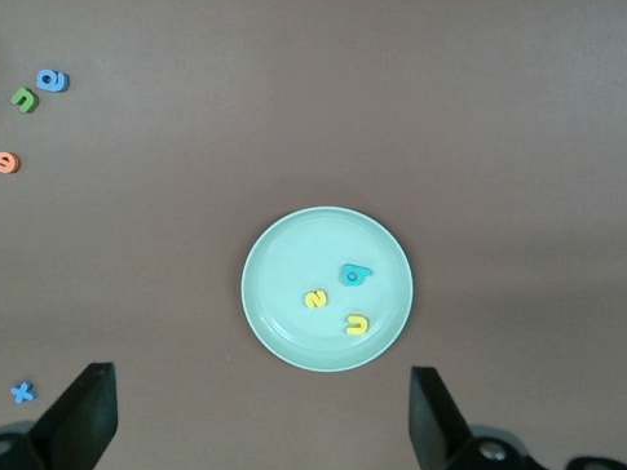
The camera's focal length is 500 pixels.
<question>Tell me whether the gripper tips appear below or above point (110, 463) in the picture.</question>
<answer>above</answer>
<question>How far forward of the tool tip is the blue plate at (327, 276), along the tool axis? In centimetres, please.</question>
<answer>42.8</answer>
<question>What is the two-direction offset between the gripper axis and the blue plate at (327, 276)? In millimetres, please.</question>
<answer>right by 47; down by 88</answer>
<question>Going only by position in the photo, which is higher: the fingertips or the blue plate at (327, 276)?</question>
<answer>the blue plate at (327, 276)</answer>
